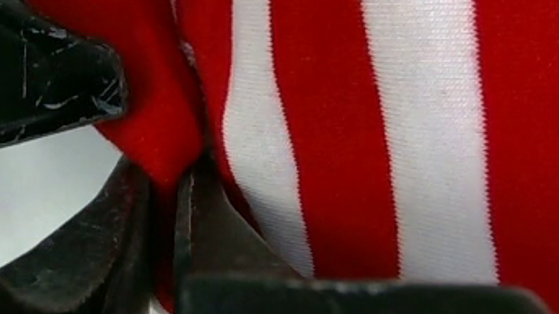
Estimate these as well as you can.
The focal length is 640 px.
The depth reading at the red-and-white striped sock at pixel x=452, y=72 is 8.9 cm.
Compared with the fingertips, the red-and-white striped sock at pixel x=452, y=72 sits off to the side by 4.1 cm to the right.
